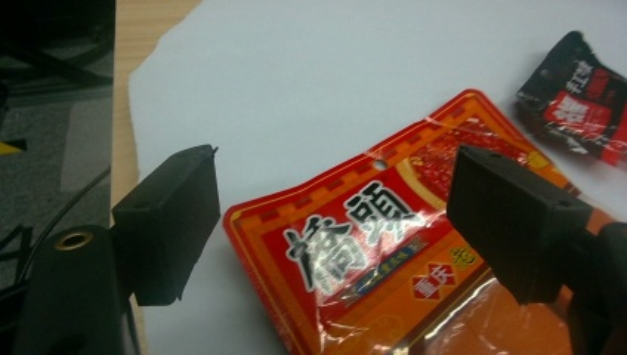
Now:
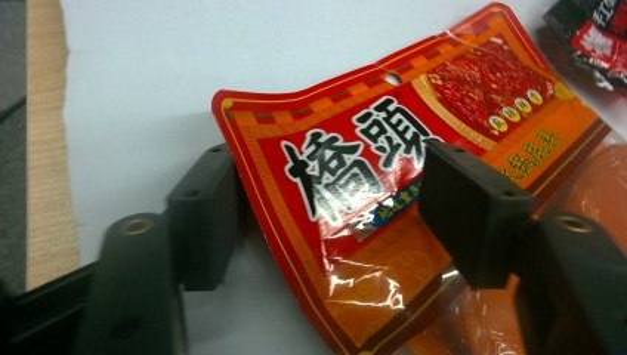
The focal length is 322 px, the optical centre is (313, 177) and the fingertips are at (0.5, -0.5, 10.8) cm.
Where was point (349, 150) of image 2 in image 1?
[340, 230]
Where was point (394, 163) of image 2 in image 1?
[377, 239]
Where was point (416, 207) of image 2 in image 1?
[395, 275]
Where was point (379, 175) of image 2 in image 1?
[364, 250]
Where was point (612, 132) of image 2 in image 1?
[582, 195]
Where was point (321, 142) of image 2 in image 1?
[318, 226]
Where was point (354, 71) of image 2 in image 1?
[346, 162]
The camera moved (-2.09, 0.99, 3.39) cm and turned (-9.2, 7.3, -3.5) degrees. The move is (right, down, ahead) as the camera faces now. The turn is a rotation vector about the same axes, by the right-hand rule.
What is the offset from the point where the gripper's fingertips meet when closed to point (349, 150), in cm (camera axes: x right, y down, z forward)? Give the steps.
Match in image 1: (340, 230)
Lens distortion: small
Without the rotation = (340, 230) rotated by (9.2, -7.3, 3.5) degrees = (297, 178)
Parallax in x = 297 - 349 = -52 px
Pixels from centre = 297 - 313 = -16 px
Depth = (focal length * move right - pixels from centre * move ahead) / parallax = (322 * (-2.09) - (-16) * 3.39) / (-52) = (-672.98 - (-54.24)) / (-52) = -618.74 / (-52) = 11.9 cm
Right of the camera = (x - centre x) * depth / focal length = (349 - 313) * 11.9 / 322 = 1.3 cm
Down from the camera = (y - centre y) * depth / focal length = (150 - 177) * 11.9 / 322 = -1.0 cm
From the fingertips = (right, down, depth) - fingertips = (1.3, -1.0, 11.9) - (0.5, -0.5, 10.8) = (0.8, -0.5, 1.1) cm
Between the fingers? maybe
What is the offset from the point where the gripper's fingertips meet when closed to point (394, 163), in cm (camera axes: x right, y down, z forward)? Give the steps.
Match in image 1: (377, 239)
Lens distortion: small
Without the rotation = (377, 239) rotated by (9.2, -7.3, 3.5) degrees = (332, 188)
Parallax in x = 332 - 394 = -62 px
Pixels from centre = 332 - 313 = 19 px
Depth = (focal length * move right - pixels from centre * move ahead) / parallax = (322 * (-2.09) - 19 * 3.39) / (-62) = (-672.98 - 64.41) / (-62) = -737.39 / (-62) = 11.9 cm
Right of the camera = (x - centre x) * depth / focal length = (394 - 313) * 11.9 / 322 = 3.0 cm
Down from the camera = (y - centre y) * depth / focal length = (163 - 177) * 11.9 / 322 = -0.5 cm
From the fingertips = (right, down, depth) - fingertips = (3.0, -0.5, 11.9) - (0.5, -0.5, 10.8) = (2.5, 0.0, 1.1) cm
Between the fingers? maybe
